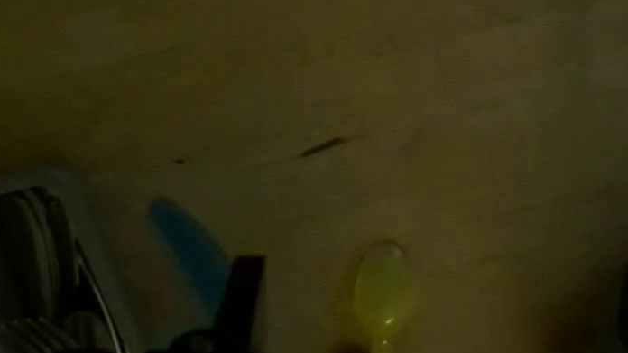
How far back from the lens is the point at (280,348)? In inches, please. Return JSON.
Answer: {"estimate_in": 13.9}
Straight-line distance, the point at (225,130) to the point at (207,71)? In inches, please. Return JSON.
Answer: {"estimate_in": 1.1}
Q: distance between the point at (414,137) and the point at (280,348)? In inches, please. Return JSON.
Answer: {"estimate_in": 5.3}
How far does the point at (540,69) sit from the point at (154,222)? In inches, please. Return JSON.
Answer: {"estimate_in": 7.7}
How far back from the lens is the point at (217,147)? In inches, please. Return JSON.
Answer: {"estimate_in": 12.2}
